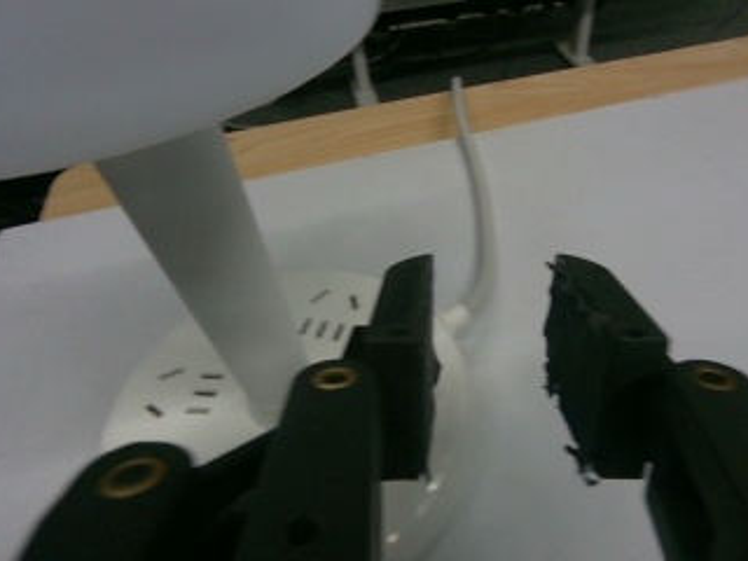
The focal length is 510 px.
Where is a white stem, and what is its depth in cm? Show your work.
Position in the image: (202, 269)
Opposite edges: (180, 296), (263, 243)
Apparent span = sqrt((263 - 180)**2 + (296 - 243)**2) = 98 px
Physical span ~ 2.2 cm
Distance from the camera = focal length * physical span / apparent span = 510 * 2.2 / 98 = 11.4 cm
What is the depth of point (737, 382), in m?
0.070
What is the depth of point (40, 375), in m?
0.209
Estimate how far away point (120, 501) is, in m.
0.053
